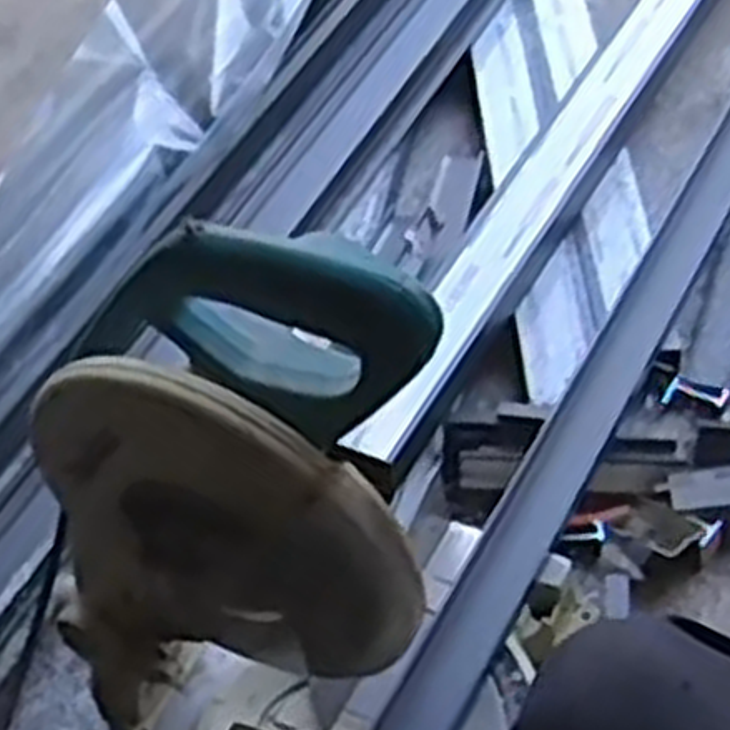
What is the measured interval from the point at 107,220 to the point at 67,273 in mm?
73

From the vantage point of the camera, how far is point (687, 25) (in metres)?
1.627

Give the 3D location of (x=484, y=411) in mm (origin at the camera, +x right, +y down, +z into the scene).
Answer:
(113, 45, 1232)

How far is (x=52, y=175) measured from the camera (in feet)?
4.722

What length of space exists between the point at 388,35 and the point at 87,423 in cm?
105.0

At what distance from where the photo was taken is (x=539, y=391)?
124.2 centimetres

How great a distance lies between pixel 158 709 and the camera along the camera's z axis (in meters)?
1.032

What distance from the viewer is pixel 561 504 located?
3.791 ft

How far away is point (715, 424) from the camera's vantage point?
1.223m

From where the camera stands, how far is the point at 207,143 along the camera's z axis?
4.879ft

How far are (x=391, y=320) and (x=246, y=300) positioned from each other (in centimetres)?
8.8

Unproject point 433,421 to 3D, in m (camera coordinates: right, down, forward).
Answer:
(0.064, 0.054, 1.227)

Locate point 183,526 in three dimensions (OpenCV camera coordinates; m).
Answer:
(-0.109, 0.098, 0.787)

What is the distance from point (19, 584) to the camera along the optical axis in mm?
1075

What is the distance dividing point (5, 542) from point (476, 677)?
0.414 metres

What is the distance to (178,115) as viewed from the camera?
149.6 cm

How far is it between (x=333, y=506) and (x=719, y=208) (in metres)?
0.871
